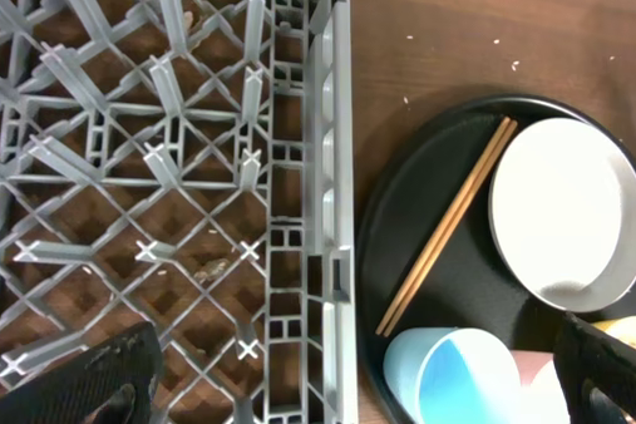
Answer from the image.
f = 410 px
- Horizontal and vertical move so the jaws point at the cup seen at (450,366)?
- You'd go 66 mm right and 176 mm down.
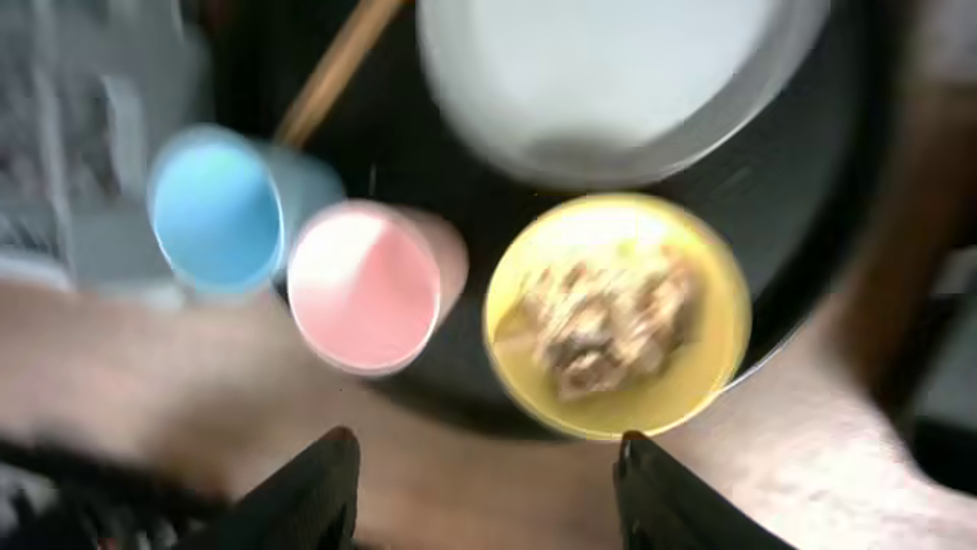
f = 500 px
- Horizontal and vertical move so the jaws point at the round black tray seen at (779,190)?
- You'd go 152 mm right and 5 mm up.
